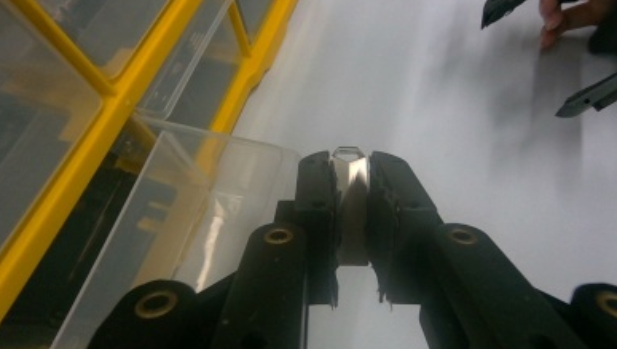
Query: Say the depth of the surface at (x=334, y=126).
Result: 29.4 cm
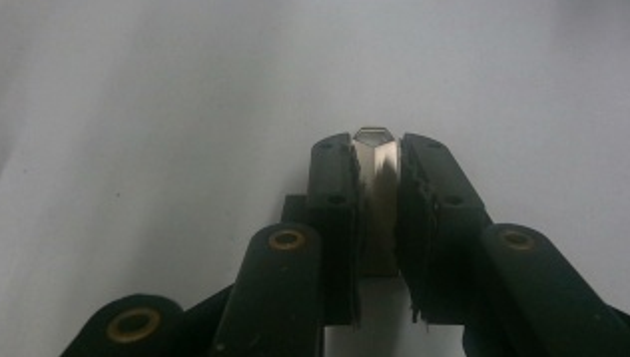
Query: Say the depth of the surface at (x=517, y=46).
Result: 12.4 cm
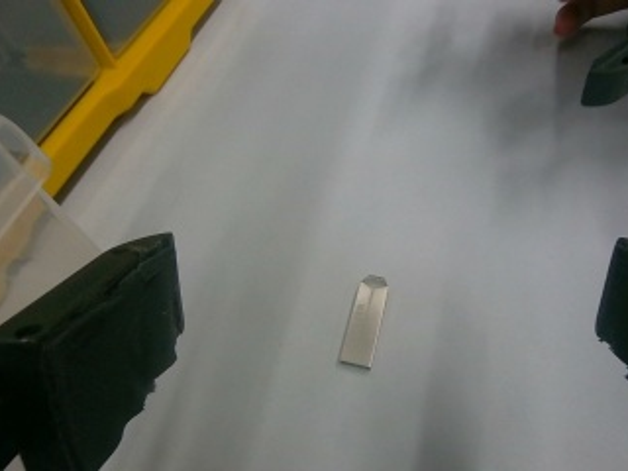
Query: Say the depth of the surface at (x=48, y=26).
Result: 21.3 cm
